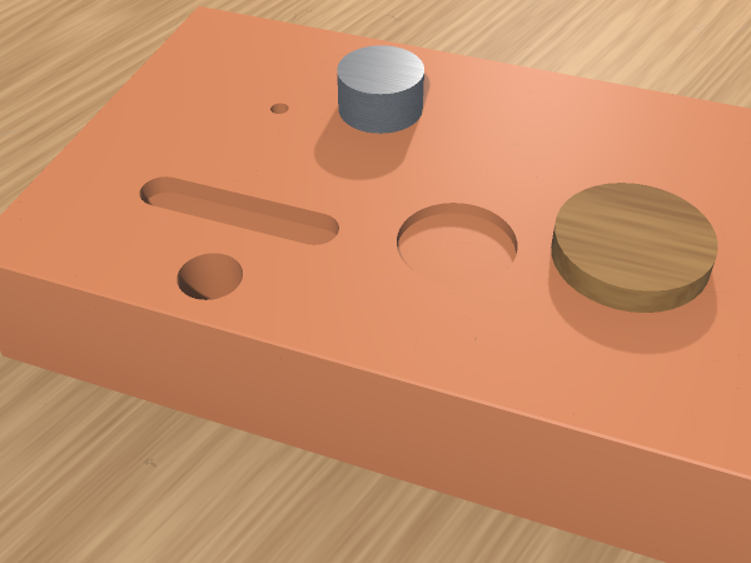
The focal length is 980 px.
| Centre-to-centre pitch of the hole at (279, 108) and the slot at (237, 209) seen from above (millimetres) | 45 |
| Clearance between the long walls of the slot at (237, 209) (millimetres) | 12 |
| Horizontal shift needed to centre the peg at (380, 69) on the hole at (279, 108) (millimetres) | 29 |
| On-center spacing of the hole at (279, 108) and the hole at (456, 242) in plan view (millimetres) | 74 |
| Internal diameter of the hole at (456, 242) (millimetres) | 30 |
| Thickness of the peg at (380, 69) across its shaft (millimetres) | 24 |
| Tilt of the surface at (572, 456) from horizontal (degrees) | 90 |
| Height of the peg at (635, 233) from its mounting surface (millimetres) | 7 |
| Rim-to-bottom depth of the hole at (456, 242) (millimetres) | 3 |
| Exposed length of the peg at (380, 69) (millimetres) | 13 |
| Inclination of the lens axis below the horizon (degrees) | 45 |
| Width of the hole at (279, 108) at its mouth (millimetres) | 5 |
